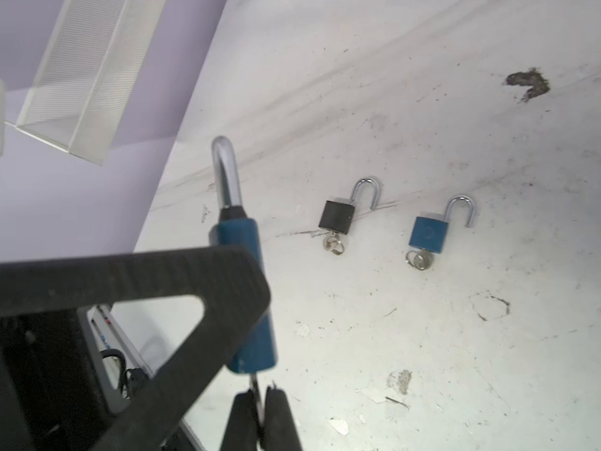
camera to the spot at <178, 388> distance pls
64 mm
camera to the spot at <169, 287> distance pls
67 mm
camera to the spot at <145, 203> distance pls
625 mm
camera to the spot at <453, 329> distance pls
269 mm
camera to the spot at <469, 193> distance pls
289 mm
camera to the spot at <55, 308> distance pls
59 mm
